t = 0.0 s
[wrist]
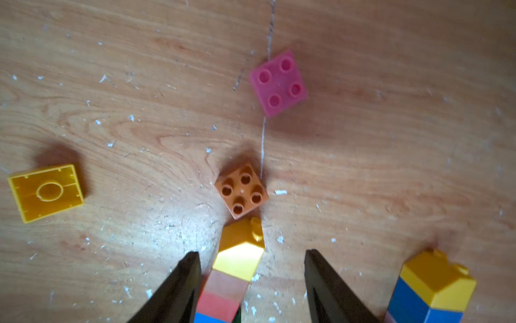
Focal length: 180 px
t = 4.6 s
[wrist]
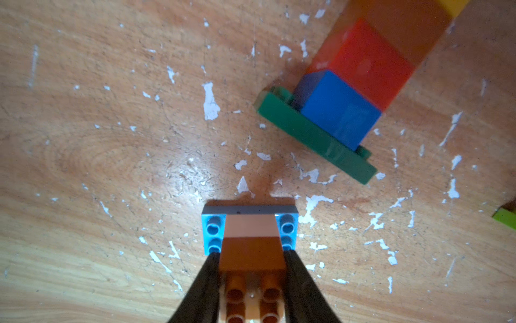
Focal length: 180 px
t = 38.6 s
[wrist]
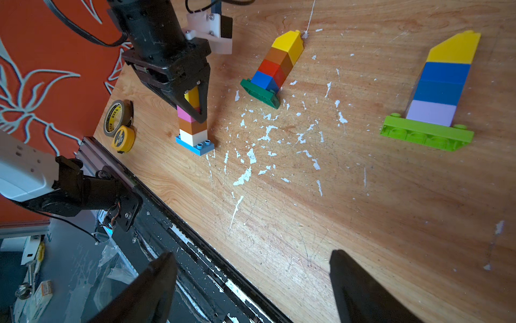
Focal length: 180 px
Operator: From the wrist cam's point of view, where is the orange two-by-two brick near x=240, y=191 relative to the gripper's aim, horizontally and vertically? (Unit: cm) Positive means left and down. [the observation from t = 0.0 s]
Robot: 1.0, -0.4
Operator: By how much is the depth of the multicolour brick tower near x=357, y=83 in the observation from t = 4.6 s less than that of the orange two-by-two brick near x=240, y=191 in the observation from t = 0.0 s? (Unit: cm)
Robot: 7.3
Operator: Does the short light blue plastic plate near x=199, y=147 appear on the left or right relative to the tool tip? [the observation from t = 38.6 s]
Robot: left
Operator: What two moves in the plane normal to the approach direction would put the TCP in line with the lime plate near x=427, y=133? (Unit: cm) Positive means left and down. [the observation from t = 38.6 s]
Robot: -17.0, -2.8
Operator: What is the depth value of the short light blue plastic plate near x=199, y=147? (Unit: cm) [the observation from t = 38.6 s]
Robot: 30.5
